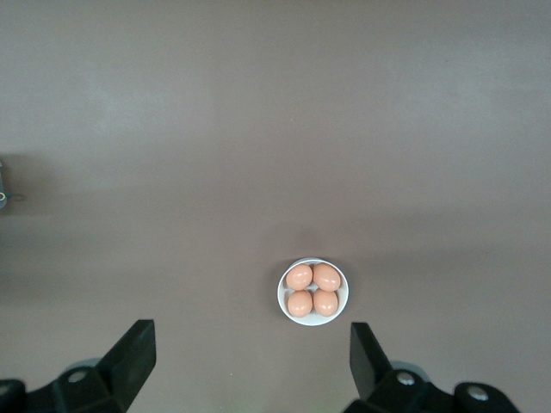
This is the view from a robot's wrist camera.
How far is it from the fingertips to the bowl at (312, 292)? Measure in inches. Just the number. 16.6
